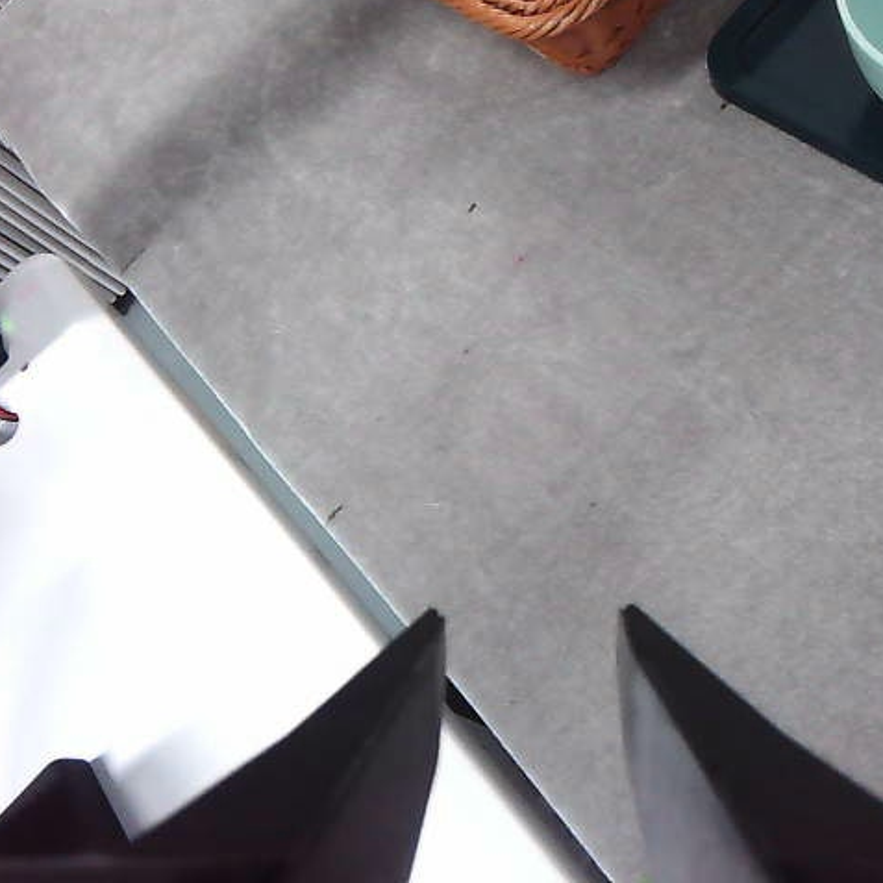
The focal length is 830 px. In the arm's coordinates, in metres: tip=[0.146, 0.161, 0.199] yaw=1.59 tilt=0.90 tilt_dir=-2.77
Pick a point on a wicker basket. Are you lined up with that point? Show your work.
Wicker basket: pixel (580, 32)
Spot straight below the gripper: (739, 753)
Error right in the picture ≈ -0.030 m
Error up in the picture ≈ 0.288 m
Picture right, in the arm's axes = (cos(yaw), sin(yaw)) = (cos(1.59), sin(1.59)) = (-0.019, 1.000)
Picture up, in the arm's axes = (-sin(yaw), cos(yaw)) = (-1.000, -0.019)
Move = error right * picture right + error up * picture up = -0.030 * (-0.019, 1.000) + 0.288 * (-1.000, -0.019) = (-0.287, -0.035) m
Target = tip + move = (0.146, 0.161) + (-0.287, -0.035) = (-0.141, 0.126) m
Distance to move = sqrt((-0.287)^2 + (-0.035)^2) = 0.289 m
Lined up (within 0.02 m)? 0.289 >= 0.02, so no
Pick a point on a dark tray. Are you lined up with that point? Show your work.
Dark tray: pixel (782, 60)
Spot straight below the gripper: (739, 753)
Error right in the picture ≈ 0.048 m
Error up in the picture ≈ 0.278 m
Picture right, in the arm's axes = (cos(yaw), sin(yaw)) = (cos(1.59), sin(1.59)) = (-0.019, 1.000)
Picture up, in the arm's axes = (-sin(yaw), cos(yaw)) = (-1.000, -0.019)
Move = error right * picture right + error up * picture up = 0.048 * (-0.019, 1.000) + 0.278 * (-1.000, -0.019) = (-0.279, 0.043) m
Target = tip + move = (0.146, 0.161) + (-0.279, 0.043) = (-0.133, 0.204) m
Distance to move = sqrt((-0.279)^2 + 0.043^2) = 0.282 m
Lined up (within 0.02 m)? 0.282 >= 0.02, so no
